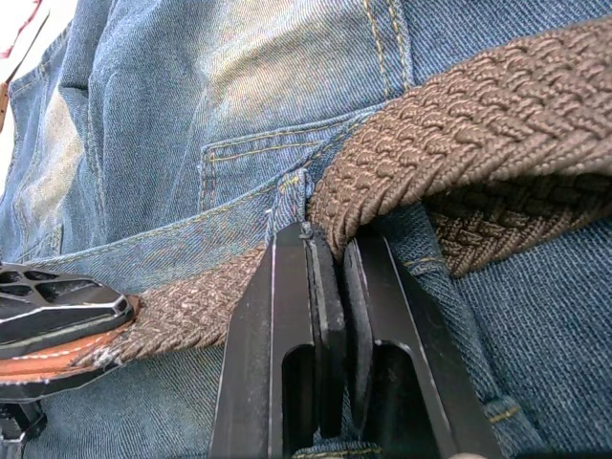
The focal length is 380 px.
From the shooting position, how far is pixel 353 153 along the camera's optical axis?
8.9cm

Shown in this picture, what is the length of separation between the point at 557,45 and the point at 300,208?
0.213 ft

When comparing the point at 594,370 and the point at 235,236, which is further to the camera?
the point at 235,236

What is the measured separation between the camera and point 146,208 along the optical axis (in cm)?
16.3

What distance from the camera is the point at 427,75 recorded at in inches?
3.95

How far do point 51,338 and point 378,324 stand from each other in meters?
0.11

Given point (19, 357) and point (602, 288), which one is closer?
point (602, 288)

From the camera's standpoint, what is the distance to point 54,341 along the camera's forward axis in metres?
0.12

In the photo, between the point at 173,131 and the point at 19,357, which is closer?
the point at 19,357

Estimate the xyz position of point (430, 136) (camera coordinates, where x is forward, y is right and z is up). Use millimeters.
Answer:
(73, 24, 17)

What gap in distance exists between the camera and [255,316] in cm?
6.3

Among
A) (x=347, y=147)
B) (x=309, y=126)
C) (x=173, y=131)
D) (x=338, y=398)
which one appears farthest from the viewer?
(x=173, y=131)

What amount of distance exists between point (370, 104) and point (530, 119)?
51mm

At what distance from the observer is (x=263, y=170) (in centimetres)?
12.9

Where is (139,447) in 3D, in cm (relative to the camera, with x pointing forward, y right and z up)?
(13.0, -5.9, -7.9)

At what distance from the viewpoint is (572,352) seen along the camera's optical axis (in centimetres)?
7.4

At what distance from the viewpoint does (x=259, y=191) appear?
0.405ft

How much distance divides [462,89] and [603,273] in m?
0.05

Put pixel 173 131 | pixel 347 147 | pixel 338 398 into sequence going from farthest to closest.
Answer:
pixel 173 131, pixel 347 147, pixel 338 398

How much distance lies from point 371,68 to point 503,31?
1.40 inches

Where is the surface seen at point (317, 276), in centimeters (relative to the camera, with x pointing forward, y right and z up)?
(7.0, 0.2, -1.0)

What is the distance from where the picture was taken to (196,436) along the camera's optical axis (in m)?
0.11
